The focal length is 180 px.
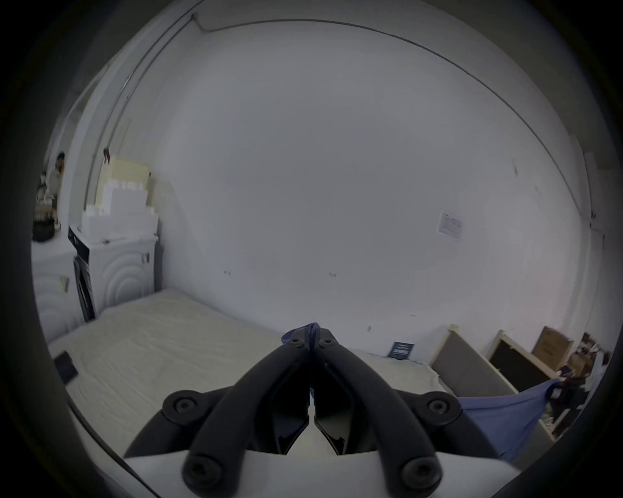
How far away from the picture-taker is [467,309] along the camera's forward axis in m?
1.015

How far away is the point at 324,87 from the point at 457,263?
147.4cm

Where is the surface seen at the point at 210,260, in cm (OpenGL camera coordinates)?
(-67.6, -7.2, -110.6)

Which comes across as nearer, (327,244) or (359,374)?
(359,374)

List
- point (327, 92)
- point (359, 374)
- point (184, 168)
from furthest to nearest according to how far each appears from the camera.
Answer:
point (184, 168) → point (327, 92) → point (359, 374)

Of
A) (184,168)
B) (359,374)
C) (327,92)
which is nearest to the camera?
(359,374)

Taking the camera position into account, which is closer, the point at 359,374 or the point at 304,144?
the point at 359,374

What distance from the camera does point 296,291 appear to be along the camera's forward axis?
1.085m

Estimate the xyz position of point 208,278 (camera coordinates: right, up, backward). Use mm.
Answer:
(-711, -197, -1123)

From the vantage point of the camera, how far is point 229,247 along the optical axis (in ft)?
3.559

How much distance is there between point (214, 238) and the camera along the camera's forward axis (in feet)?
3.560

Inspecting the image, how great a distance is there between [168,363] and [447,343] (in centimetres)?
159.6

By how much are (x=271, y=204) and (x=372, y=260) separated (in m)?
0.674

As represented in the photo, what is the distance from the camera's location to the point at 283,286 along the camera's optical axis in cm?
108.7

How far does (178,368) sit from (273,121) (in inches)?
55.48

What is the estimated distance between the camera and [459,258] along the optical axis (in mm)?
985

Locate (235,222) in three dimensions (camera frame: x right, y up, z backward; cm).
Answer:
(-47.3, 16.7, -106.2)

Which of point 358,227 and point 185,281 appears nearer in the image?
point 358,227

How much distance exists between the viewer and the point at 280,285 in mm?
1088

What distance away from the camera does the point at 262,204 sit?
103.6 cm

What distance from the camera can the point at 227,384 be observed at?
22.41 inches

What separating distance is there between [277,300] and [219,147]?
3.539 ft

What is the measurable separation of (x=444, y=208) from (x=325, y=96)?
1.049 meters
